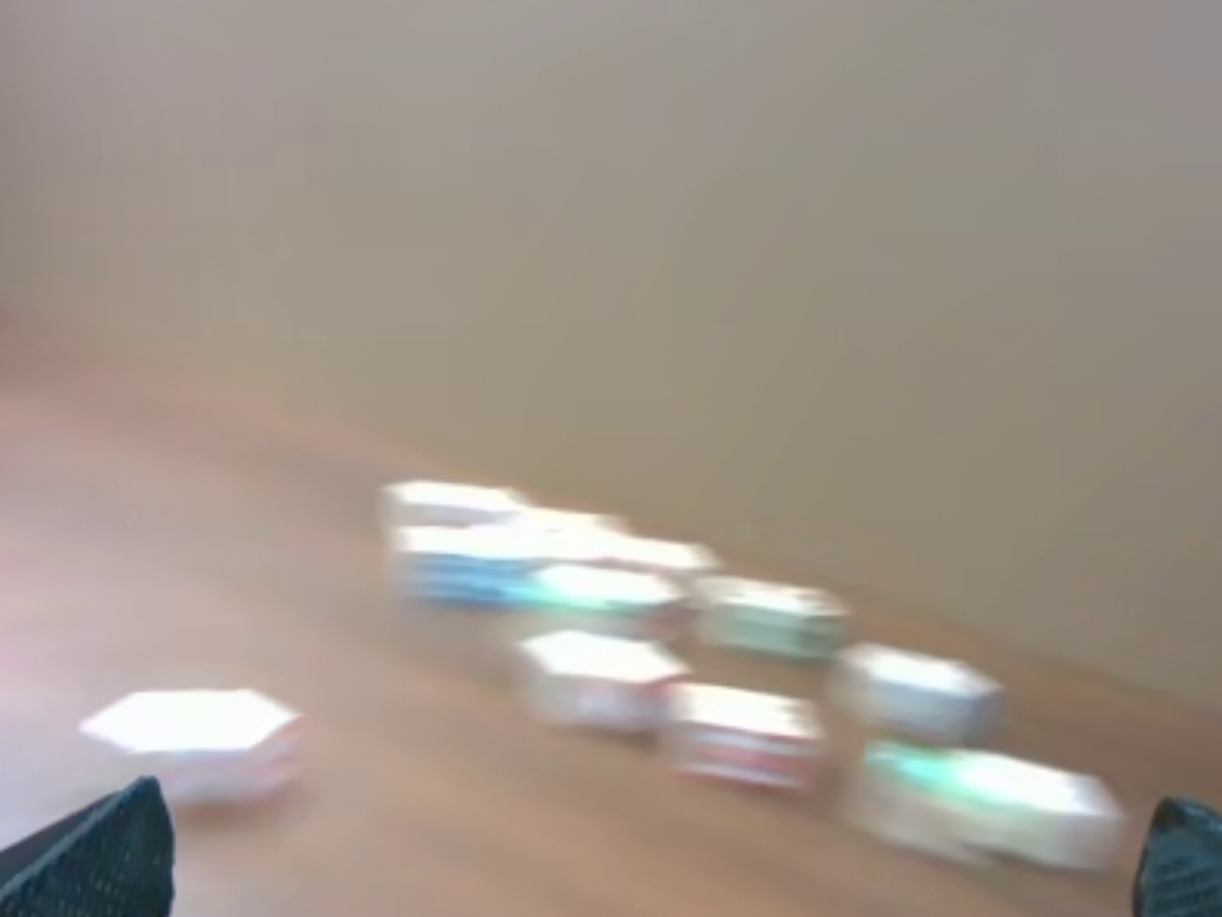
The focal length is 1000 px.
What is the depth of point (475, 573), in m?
0.549
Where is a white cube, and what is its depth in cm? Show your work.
Pixel: (207, 740)
Edge pixels: (189, 690), (189, 801)
Size in pixels = 801 − 690 = 111 px
Real size ≈ 4.2 cm
Depth = focal length × real size ÷ size in pixels = 1000 × 4.2 ÷ 111 = 37.8 cm
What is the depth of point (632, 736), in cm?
46.0
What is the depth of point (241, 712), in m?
0.378
